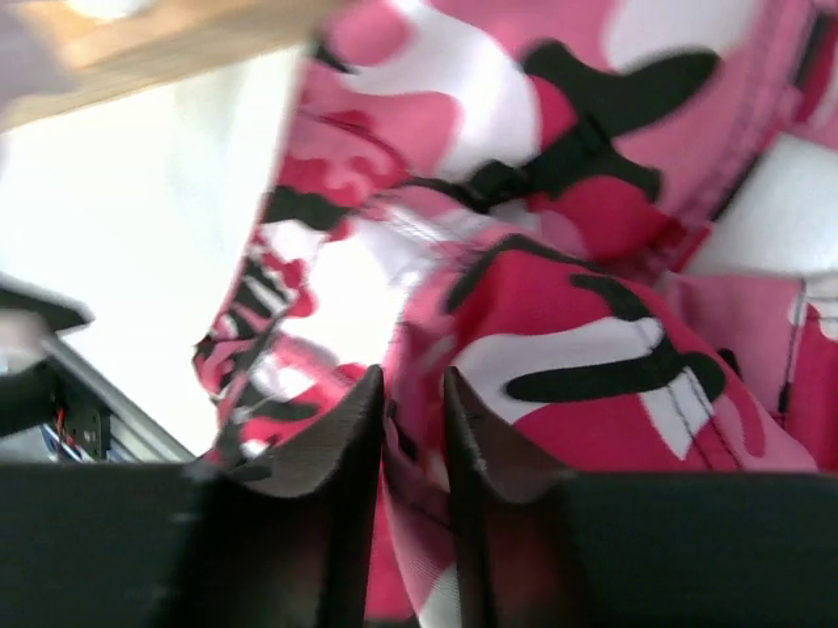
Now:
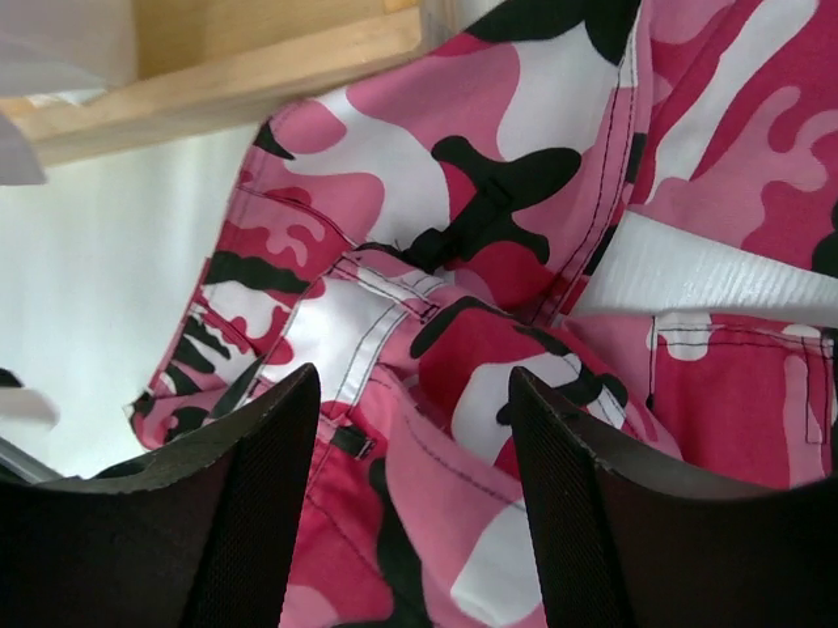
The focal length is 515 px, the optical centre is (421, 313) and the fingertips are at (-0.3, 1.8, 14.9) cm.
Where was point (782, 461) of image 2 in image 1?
out of view
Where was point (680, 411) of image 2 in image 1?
[829, 408]
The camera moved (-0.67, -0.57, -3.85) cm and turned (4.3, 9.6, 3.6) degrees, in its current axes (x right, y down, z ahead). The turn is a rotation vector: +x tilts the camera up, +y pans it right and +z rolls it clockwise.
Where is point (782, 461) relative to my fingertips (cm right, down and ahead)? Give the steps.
Match in image 1: out of view, so can't triangulate
Estimated depth ~ 20.0 cm
Right of the camera ~ 14.3 cm
Down from the camera ~ 5.8 cm
Offset = (right, down, depth) - fingertips = (14.3, 5.8, 20.0) - (-0.3, 1.8, 14.9) = (14.6, 4.0, 5.1) cm
Between the fingers? no
